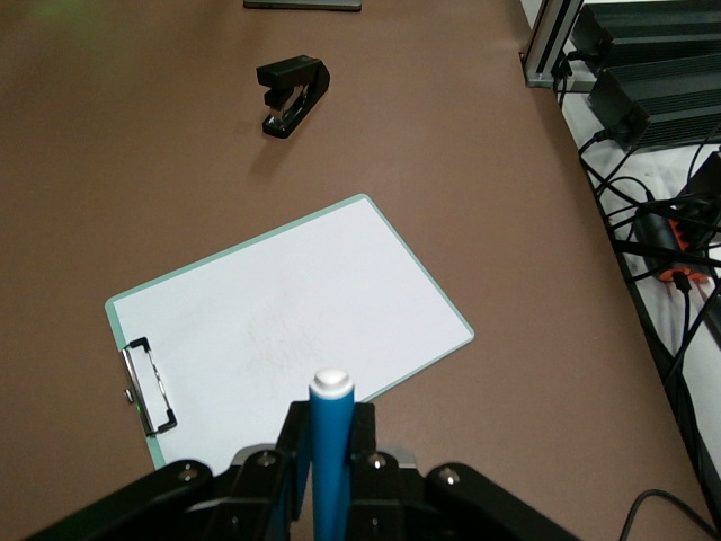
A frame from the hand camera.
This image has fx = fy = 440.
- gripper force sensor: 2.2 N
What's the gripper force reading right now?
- 2.2 N
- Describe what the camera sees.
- A gripper holds a blue marker over a brown table with a whiteboard-like clipboard and a black stapler, with cables and black boxes off to the right.
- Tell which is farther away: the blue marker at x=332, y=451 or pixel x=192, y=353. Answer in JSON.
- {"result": "pixel x=192, y=353"}
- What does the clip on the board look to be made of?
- It looks like metal, maybe with some plastic on the ends.
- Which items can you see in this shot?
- A clipboard, a black stapler, a blue marker, the gripper, black cables, a black and orange object and black ribbed boxes.
